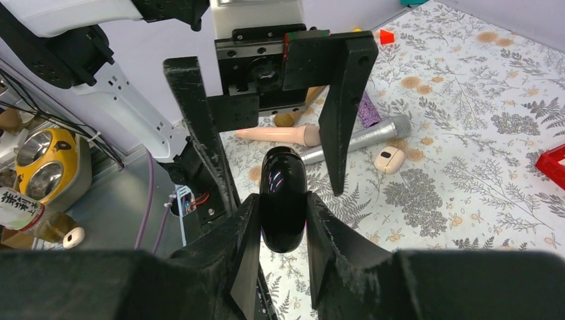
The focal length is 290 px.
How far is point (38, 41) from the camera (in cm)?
34.8
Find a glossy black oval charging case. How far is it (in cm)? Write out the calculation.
Position in the image: (283, 190)
Edge pixels: (283, 147), (283, 252)
Size in pixels = 252 - 147 = 105 px
Actual size ≈ 5.3 cm
Depth = focal length × actual size / size in pixels = 290 × 5.3 / 105 = 14.6 cm
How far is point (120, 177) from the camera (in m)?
0.833
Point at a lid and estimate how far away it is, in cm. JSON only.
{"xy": [73, 238], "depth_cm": 71.9}
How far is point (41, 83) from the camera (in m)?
0.681
